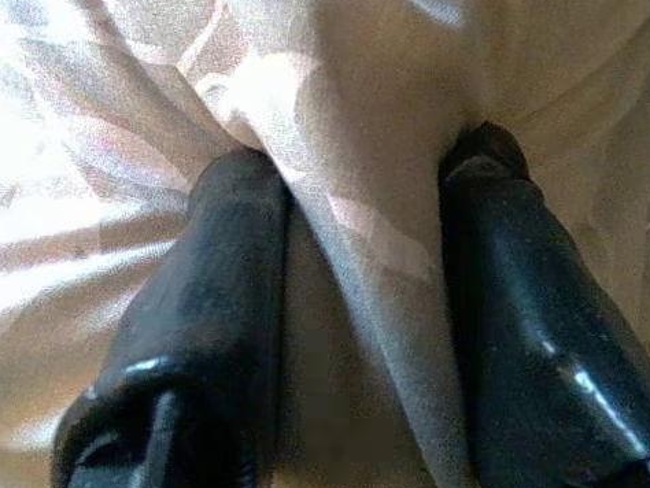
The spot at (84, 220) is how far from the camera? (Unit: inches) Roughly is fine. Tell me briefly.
Its depth is about 4 inches.
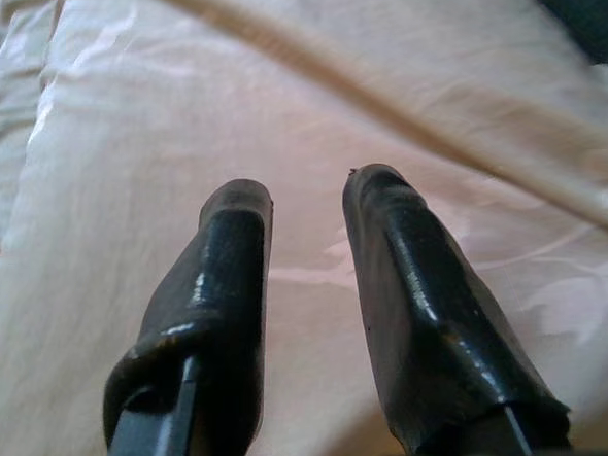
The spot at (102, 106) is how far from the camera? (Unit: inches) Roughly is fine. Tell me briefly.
Its depth is about 9 inches.
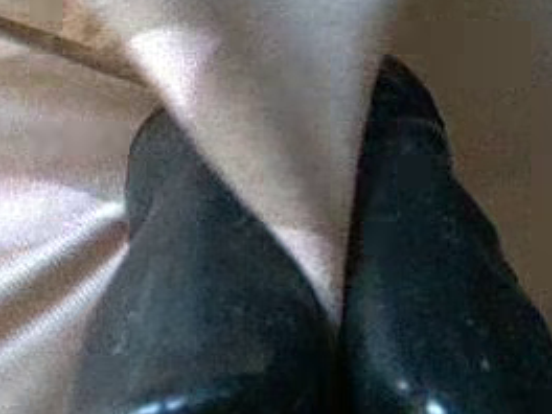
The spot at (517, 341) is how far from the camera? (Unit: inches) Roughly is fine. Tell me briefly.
Its depth is about 2 inches.
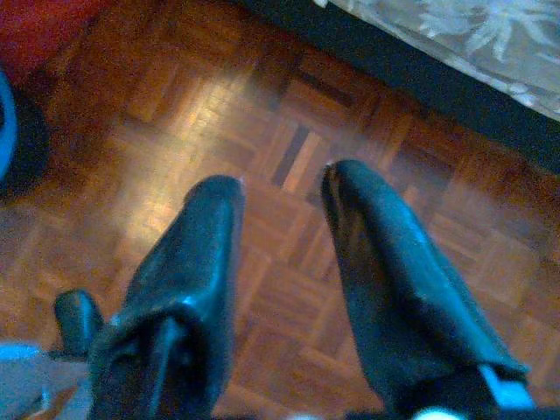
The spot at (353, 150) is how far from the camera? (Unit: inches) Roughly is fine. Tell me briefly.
Its depth is about 27 inches.
